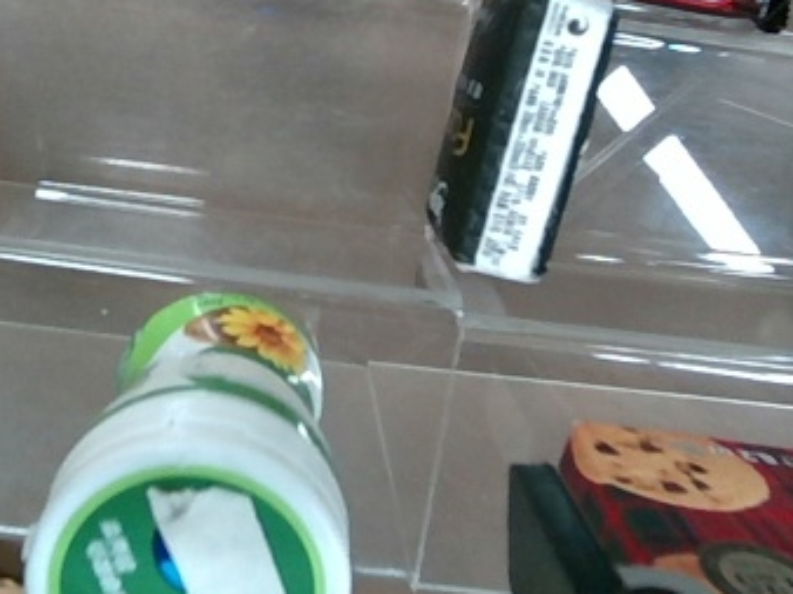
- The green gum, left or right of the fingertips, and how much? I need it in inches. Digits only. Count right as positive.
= -0.3
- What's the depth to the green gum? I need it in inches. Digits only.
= 5.8
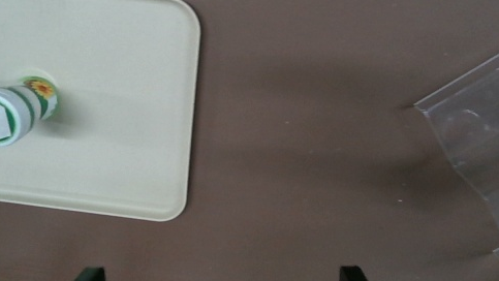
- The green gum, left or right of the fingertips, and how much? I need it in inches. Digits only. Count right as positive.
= -8.7
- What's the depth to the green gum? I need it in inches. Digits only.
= 14.6
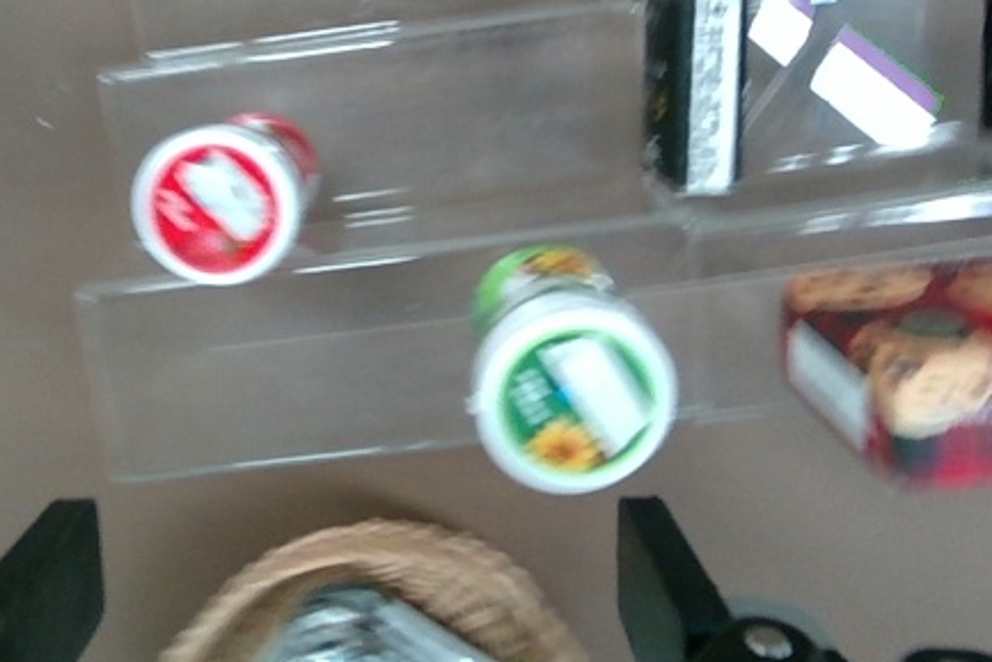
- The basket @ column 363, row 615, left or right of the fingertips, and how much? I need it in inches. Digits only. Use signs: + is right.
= -0.8
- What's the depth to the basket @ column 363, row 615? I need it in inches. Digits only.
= 17.3
